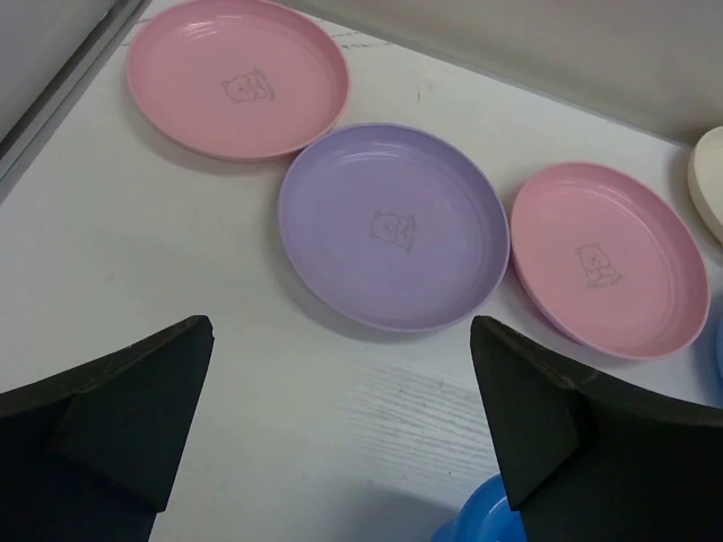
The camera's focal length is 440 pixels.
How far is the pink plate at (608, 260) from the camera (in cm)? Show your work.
Actual size ≈ 19.6 cm
Opposite edges: (528, 182), (689, 343)
Size in pixels = sqrt((689 - 528)^2 + (343 - 182)^2) = 228 px
Distance = focal length * actual size / size in pixels = 440 * 19.6 / 228 = 37.8 cm
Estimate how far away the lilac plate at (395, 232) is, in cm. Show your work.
Actual size ≈ 19.5 cm
Opposite edges: (312, 146), (475, 309)
Size in pixels = sqrt((475 - 312)^2 + (309 - 146)^2) = 231 px
Distance = focal length * actual size / size in pixels = 440 * 19.5 / 231 = 37.1 cm
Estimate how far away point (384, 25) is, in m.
0.502
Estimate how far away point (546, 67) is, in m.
0.503
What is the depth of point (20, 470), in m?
0.064
